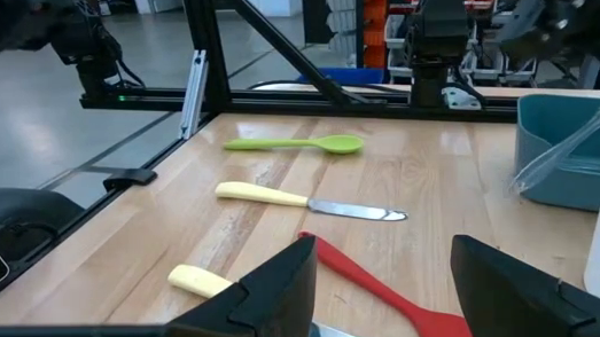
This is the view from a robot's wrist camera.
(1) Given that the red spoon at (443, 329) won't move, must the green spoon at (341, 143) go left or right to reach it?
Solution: right
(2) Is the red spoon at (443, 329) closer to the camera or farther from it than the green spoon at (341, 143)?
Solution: closer
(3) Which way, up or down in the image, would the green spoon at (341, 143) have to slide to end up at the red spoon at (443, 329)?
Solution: down
